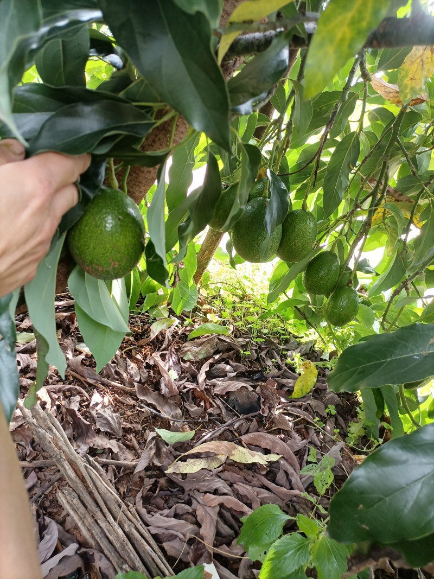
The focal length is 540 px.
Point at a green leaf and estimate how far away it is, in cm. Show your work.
Pixel: (46, 304)
Edges: (52, 243), (62, 376)
Apparent span = √((62 − 52)² + (376 − 243)²) = 133 px
Actual span ≈ 13.1 cm
Distance = focal length × actual span ÷ apparent span = 540 × 13.1 ÷ 133 = 53.2 cm
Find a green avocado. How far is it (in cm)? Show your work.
Pixel: (108, 235)
Edges: (99, 278), (117, 189)
Apparent span = √((117 − 99)² + (278 − 189)²) = 91 px
Actual span ≈ 9.3 cm
Distance = focal length × actual span ÷ apparent span = 540 × 9.3 ÷ 91 = 55.2 cm
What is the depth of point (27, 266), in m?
0.491
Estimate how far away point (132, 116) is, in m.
0.493
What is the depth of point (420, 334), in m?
0.705
